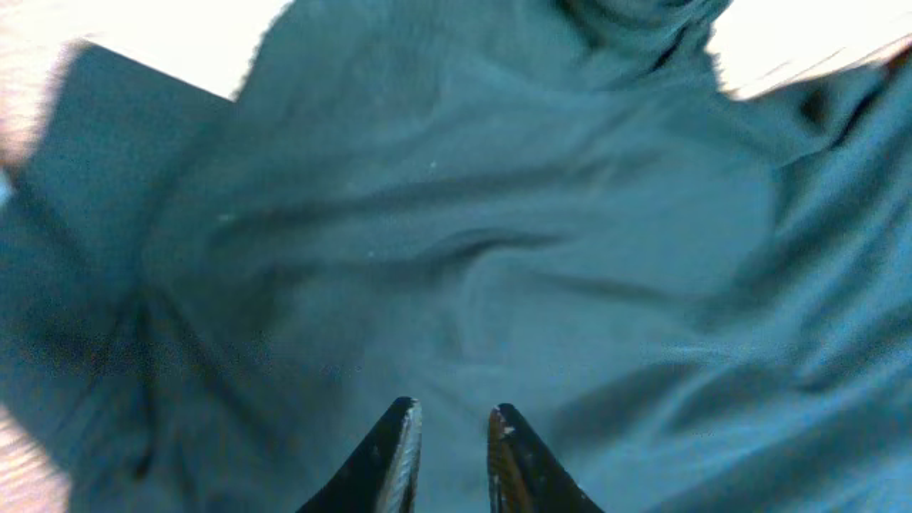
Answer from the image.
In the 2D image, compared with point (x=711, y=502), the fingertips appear higher.
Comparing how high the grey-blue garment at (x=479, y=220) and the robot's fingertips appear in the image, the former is higher.
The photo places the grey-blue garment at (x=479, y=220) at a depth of 9 inches.
